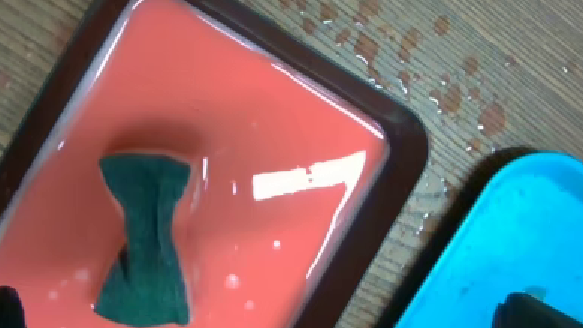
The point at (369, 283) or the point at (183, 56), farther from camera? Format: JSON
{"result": "point at (369, 283)"}
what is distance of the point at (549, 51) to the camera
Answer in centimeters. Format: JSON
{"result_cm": 32.2}
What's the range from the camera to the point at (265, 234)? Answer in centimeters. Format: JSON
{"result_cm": 28.7}
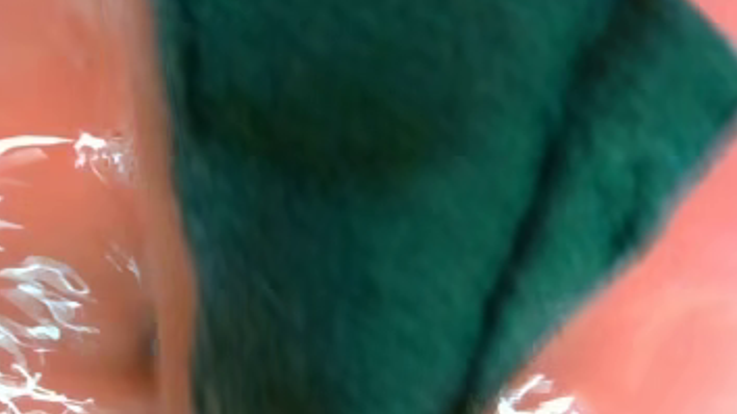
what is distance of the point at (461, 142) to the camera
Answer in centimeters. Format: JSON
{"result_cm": 7.4}
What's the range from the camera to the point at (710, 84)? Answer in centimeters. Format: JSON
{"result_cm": 7.3}
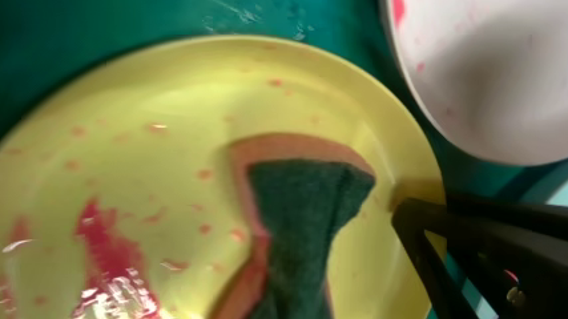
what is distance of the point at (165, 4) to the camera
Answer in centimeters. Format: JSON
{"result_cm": 14.4}
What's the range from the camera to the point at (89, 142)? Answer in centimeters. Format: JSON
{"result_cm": 14.2}
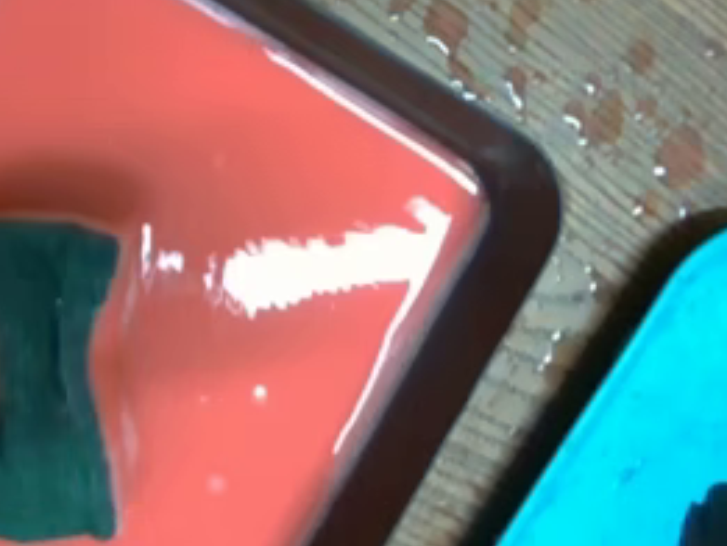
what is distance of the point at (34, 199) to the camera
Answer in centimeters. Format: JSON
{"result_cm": 26.1}
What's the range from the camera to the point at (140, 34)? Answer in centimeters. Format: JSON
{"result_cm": 26.3}
